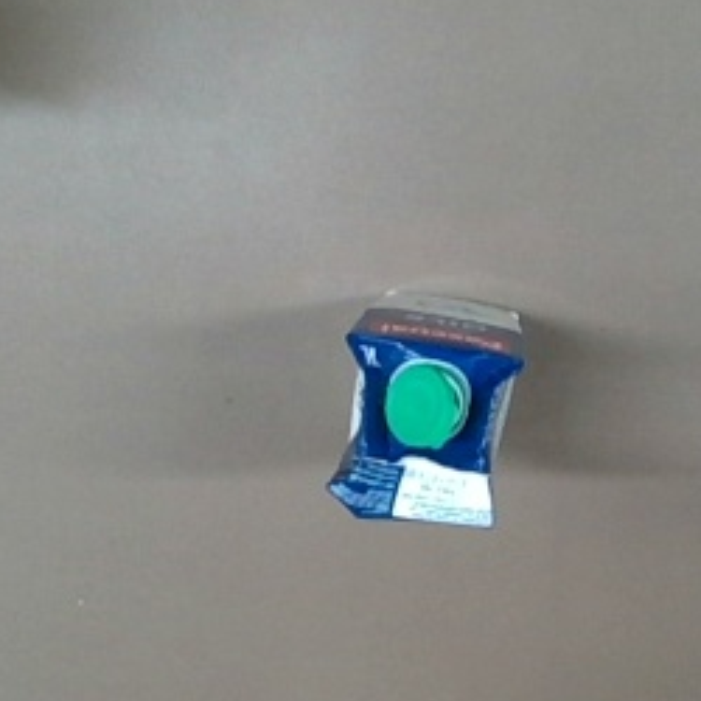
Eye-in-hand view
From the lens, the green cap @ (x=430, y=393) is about 41.5 centimetres away.
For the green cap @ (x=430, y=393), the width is 3.2 centimetres.
